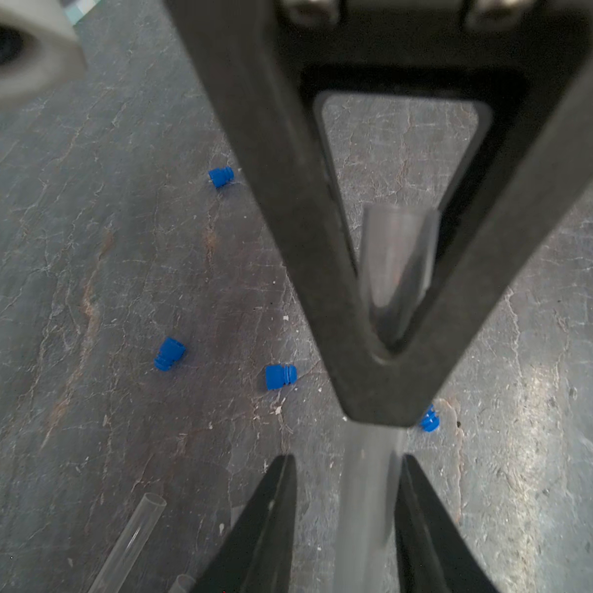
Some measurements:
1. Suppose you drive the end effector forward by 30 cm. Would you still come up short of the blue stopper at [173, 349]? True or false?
False
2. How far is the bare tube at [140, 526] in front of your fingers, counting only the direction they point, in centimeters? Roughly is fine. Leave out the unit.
6
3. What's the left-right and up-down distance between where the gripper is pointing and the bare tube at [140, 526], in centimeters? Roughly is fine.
left by 13 and down by 13
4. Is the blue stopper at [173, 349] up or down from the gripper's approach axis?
down
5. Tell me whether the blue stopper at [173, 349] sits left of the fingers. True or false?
True
